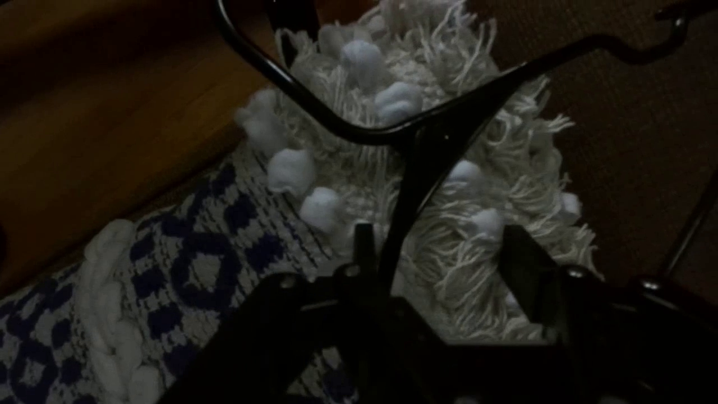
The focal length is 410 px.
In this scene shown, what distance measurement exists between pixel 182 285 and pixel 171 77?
29.76 inches

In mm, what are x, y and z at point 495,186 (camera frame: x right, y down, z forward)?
(52, -7, 161)

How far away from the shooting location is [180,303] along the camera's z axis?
0.191m

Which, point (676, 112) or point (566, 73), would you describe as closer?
point (676, 112)

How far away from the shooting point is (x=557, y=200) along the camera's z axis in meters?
0.172

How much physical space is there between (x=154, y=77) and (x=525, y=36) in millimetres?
785

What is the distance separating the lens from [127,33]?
825 millimetres

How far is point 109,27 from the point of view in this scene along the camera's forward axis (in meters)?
0.830

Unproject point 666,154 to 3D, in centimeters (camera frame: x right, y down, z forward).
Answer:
(17.0, -2.8, 23.1)

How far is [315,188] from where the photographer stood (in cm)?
16.3

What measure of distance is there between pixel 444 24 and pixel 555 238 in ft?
0.321

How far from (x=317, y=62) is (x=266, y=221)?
0.069 m

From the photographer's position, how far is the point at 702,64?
22.4cm

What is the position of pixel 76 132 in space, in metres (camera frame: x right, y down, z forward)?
(-0.619, -0.154, 0.892)

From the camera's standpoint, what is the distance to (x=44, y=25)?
858mm

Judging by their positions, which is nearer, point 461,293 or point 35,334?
point 461,293

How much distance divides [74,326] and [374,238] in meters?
0.174

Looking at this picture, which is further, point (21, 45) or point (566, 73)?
point (21, 45)

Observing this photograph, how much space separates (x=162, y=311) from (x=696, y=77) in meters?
0.303

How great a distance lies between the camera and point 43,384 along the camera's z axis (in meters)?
0.223

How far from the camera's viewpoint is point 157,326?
0.194 metres

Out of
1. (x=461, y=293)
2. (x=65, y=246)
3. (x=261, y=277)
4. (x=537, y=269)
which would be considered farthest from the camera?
(x=65, y=246)

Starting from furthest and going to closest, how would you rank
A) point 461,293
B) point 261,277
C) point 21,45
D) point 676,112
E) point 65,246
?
1. point 21,45
2. point 65,246
3. point 676,112
4. point 261,277
5. point 461,293
